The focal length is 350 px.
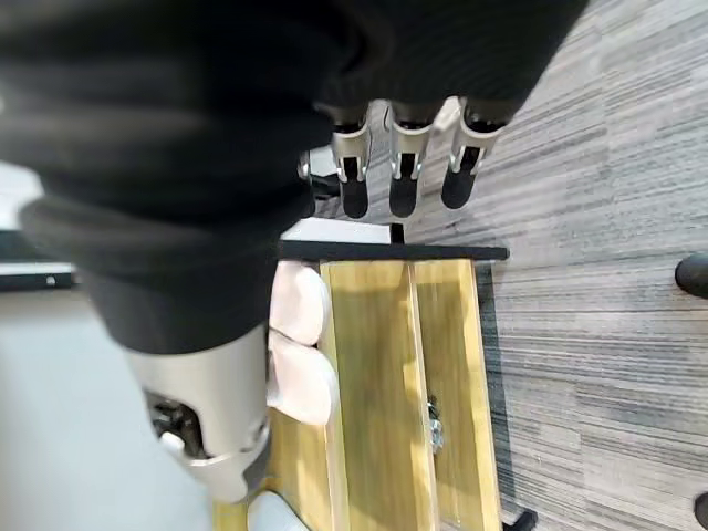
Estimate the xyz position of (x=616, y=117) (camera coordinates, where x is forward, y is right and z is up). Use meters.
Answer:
(0.547, 0.439, 0.254)

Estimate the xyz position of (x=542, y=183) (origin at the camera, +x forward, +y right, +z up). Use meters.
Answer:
(0.632, 0.371, 0.174)

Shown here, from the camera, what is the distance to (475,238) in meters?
0.736

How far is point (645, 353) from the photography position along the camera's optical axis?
0.534 m

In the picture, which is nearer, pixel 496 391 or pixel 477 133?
pixel 477 133

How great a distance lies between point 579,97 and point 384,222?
18.35 inches

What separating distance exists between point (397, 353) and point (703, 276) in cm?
42.6

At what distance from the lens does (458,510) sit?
26.10 inches

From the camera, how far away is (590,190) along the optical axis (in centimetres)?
57.9

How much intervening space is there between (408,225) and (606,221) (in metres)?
0.402

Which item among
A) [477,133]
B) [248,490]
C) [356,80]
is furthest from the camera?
[477,133]

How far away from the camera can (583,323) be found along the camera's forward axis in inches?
23.42

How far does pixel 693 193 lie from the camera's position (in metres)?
0.484

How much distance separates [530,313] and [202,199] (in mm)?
727

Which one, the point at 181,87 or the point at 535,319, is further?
the point at 535,319

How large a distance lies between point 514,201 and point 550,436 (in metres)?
0.443

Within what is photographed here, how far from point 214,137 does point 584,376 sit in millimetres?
729

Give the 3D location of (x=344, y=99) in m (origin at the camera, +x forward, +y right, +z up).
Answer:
(0.067, 0.001, 0.035)

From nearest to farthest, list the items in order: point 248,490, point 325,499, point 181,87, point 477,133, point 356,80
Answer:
point 181,87 < point 356,80 < point 248,490 < point 477,133 < point 325,499

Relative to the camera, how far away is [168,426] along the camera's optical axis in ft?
0.212

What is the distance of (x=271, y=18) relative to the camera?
0.042 metres

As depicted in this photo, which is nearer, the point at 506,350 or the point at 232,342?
the point at 232,342

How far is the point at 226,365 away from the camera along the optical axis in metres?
0.064
